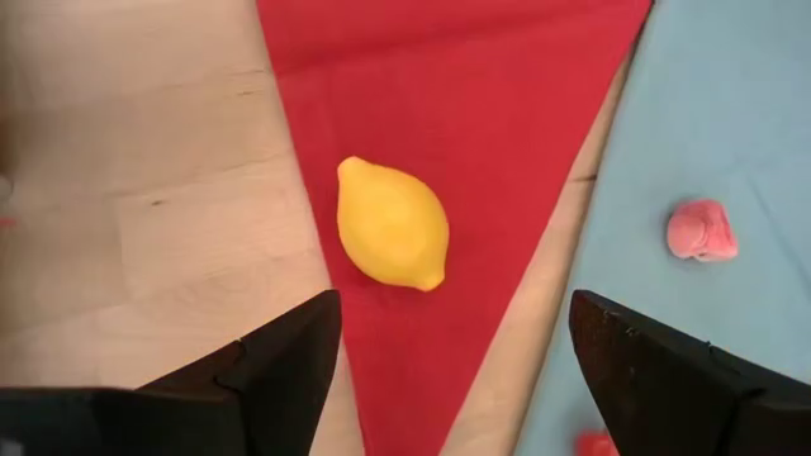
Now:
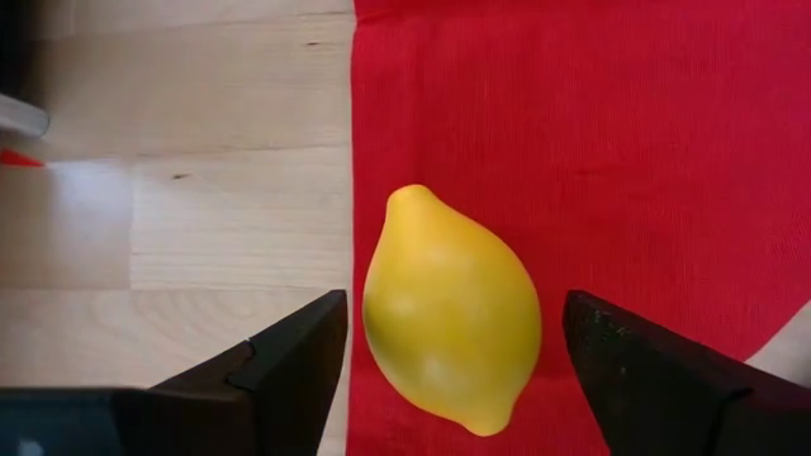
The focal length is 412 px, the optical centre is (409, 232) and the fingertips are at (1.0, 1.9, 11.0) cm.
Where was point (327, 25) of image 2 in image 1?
[253, 80]
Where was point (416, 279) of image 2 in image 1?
[369, 204]
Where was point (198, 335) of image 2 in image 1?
[203, 315]
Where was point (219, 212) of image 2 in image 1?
[199, 221]
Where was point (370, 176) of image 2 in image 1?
[310, 169]
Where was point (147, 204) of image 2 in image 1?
[132, 230]
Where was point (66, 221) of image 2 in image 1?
[52, 261]
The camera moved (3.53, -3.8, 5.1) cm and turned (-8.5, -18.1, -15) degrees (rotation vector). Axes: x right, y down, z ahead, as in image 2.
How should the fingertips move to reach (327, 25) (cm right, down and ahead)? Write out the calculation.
Match in image 1: (253, 80)
Lens distortion: small
With the camera's turn undone = (253, 80) rotated by (8.5, 18.1, 15) degrees = (435, -3)
Disparity in x = 435 - 327 = 108 px
Pixels from centre = 435 - 409 = 26 px
Depth = (focal length * move right - pixels from centre * move ahead) / disparity = (412 * 3.53 - 26 * 5.1) / 108 = (1454.36 - 132.6) / 108 = 1321.76 / 108 = 12.2 cm
Right of the camera = (x - centre x) * depth / focal length = (327 - 409) * 12.2 / 412 = -2.4 cm
Down from the camera = (y - centre y) * depth / focal length = (25 - 232) * 12.2 / 412 = -6.1 cm
Offset = (right, down, depth) - fingertips = (-2.4, -6.1, 12.2) - (1.0, 1.9, 11.0) = (-3.4, -8.0, 1.2) cm
Between the fingers? no
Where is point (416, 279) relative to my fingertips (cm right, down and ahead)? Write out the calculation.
Match in image 1: (369, 204)
Lens distortion: small
With the camera's turn undone = (369, 204) rotated by (8.5, 18.1, 15) degrees = (518, 148)
Disparity in y = 148 - 279 = -131 px
Pixels from centre = 148 - 232 = -84 px
Depth = (focal length * move down - pixels from centre * move ahead) / disparity = (412 * (-3.8) - (-84) * 5.1) / (-131) = (-1565.6 - (-428.4)) / (-131) = -1137.2 / (-131) = 8.7 cm
Right of the camera = (x - centre x) * depth / focal length = (416 - 409) * 8.7 / 412 = 0.1 cm
Down from the camera = (y - centre y) * depth / focal length = (279 - 232) * 8.7 / 412 = 1.0 cm
Offset = (right, down, depth) - fingertips = (0.1, 1.0, 8.7) - (1.0, 1.9, 11.0) = (-0.9, -0.9, -2.3) cm
Between the fingers? maybe
